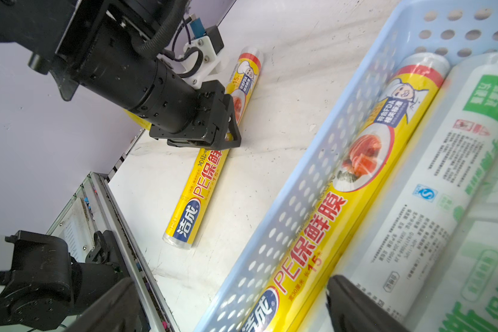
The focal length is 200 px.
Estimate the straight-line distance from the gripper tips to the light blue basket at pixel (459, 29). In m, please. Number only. 0.252
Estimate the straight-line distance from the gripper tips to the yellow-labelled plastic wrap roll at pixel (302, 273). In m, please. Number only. 0.095
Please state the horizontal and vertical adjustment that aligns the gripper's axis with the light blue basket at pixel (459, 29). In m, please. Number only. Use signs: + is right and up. [0.183, 0.113]
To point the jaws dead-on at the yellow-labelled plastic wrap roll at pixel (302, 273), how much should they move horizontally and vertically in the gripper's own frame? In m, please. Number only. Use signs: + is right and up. [0.059, -0.055]
